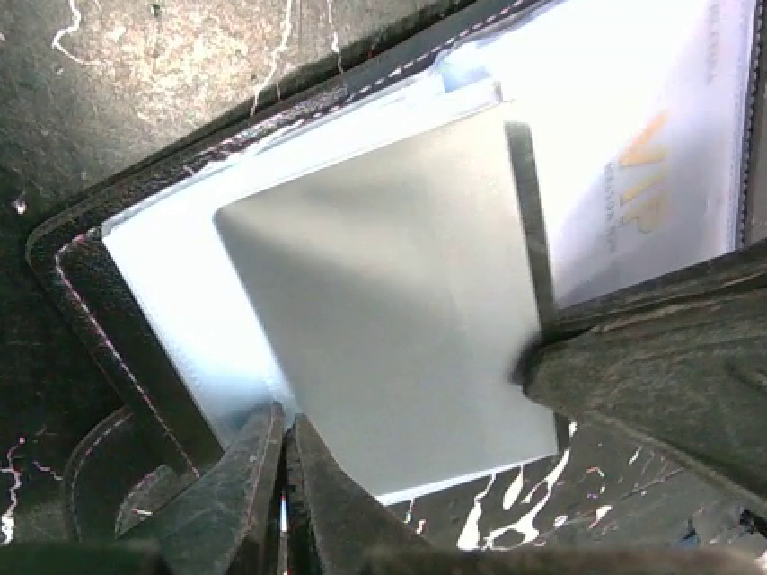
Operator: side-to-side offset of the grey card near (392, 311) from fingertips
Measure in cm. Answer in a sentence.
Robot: Relative to the jaws, the side-to-side position of the grey card near (392, 311) is 2.2 centimeters right.
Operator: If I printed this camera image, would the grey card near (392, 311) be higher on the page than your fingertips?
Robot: Yes.
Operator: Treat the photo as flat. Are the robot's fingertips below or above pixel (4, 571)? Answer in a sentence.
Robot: In the photo, the robot's fingertips are above pixel (4, 571).
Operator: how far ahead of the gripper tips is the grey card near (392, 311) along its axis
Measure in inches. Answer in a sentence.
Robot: For the fingertips to be even with the grey card near (392, 311), the arm must advance 0.5 inches.
